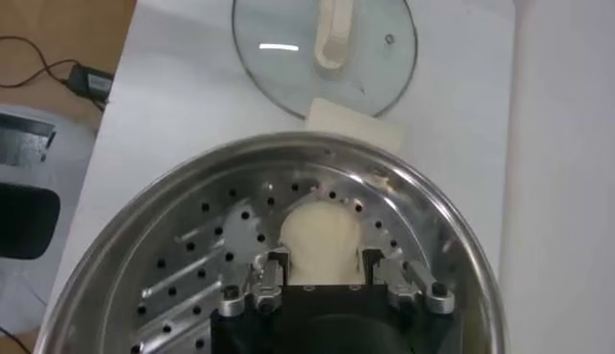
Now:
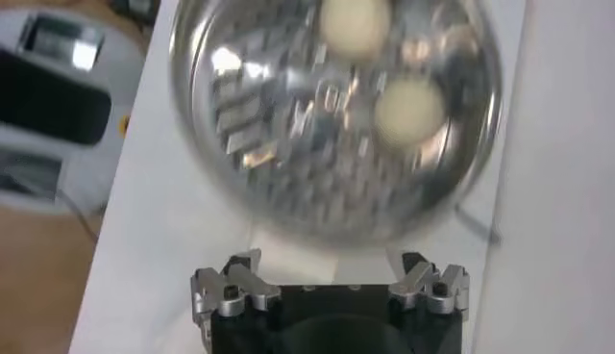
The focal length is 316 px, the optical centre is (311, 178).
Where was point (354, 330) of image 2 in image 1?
on the gripper
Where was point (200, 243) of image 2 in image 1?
out of view
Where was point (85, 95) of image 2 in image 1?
[28, 201]
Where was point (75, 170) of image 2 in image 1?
[14, 288]
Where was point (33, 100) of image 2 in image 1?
out of view
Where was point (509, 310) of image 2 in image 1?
out of view
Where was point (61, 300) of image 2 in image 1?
out of view
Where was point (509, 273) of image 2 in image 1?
out of view
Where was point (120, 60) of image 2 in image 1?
[73, 155]
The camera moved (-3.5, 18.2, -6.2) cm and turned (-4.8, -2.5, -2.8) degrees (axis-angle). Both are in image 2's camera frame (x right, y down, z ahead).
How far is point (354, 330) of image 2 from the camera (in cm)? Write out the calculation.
Match in image 1: it moves with the camera, so can't triangulate
Estimated depth ≈ 12.8 cm
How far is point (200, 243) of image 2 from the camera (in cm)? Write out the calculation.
Match in image 1: out of view, so can't triangulate
Estimated depth ≈ 43.8 cm
